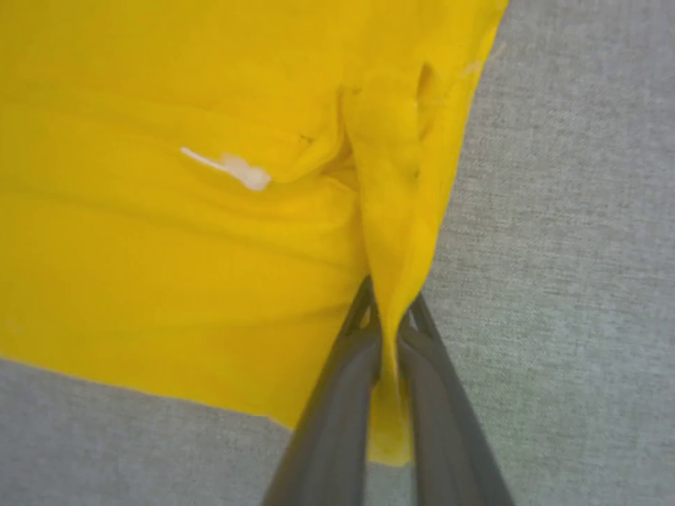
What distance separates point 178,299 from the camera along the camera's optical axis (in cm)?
10.5

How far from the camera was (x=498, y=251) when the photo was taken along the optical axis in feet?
0.305

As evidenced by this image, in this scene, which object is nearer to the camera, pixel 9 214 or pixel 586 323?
pixel 586 323

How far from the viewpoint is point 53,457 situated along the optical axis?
122 millimetres

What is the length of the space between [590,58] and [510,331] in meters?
0.081

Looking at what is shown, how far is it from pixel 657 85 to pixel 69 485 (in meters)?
0.224

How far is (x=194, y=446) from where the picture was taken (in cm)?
11.3

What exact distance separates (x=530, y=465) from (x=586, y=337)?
0.137 feet

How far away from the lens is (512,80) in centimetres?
9.1

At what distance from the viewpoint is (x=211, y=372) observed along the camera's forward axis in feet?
0.357

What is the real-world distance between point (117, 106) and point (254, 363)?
3.31 inches

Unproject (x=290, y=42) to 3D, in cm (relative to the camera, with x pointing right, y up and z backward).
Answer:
(-1.3, 5.8, -9.6)

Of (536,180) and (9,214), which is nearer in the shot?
(536,180)

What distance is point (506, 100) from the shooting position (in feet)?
0.301

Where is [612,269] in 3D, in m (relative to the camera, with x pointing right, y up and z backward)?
(0.078, -0.005, -0.089)

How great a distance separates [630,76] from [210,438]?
0.165 meters

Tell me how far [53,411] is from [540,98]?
18.0 centimetres

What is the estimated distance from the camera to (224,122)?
98mm

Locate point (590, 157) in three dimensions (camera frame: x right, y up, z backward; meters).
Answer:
(0.071, 0.027, -0.089)

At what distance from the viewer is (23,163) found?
10.8 centimetres
